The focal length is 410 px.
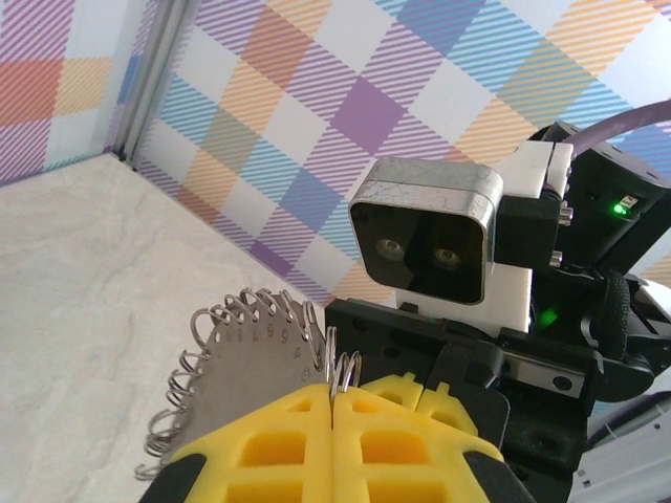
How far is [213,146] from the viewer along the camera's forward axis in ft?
2.40

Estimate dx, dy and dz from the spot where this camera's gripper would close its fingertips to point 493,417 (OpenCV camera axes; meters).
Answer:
(0.048, 0.014, 0.028)

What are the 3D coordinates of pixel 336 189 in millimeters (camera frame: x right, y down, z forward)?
(11, -109, 706)

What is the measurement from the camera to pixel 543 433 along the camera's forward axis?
0.14 meters

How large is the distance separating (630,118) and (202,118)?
2.247ft

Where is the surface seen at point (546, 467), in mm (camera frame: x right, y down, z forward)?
(78, 78, 147)

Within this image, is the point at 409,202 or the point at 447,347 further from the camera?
the point at 447,347

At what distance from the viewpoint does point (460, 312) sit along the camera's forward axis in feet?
0.52

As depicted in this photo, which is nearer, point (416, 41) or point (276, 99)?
point (416, 41)

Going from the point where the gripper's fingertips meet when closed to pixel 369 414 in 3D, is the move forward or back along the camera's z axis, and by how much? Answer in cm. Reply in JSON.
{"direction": "back", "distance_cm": 1.7}

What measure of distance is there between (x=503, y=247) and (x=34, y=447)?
17.22 inches

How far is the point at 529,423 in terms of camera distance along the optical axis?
5.76 inches

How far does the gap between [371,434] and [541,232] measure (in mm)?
76

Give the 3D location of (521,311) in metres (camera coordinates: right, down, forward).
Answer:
(0.067, 0.021, 0.143)

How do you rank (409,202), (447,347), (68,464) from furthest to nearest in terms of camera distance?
(68,464), (447,347), (409,202)

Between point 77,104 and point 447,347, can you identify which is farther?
point 77,104

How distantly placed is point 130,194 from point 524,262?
2.205 feet

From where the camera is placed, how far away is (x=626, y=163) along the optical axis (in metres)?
0.18

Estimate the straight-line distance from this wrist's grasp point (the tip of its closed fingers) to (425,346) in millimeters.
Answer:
66

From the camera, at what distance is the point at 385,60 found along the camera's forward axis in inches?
23.50

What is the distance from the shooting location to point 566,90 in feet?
1.81

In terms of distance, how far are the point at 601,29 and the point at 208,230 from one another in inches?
24.98

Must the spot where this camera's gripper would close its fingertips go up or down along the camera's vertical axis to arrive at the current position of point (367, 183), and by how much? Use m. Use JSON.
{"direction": "up", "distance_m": 0.056}

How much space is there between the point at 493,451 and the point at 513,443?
0.10 m

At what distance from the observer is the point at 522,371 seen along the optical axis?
0.15m

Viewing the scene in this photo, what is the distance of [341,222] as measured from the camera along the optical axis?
0.73 metres

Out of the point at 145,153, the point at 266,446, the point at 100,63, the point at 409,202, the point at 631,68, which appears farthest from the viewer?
the point at 145,153
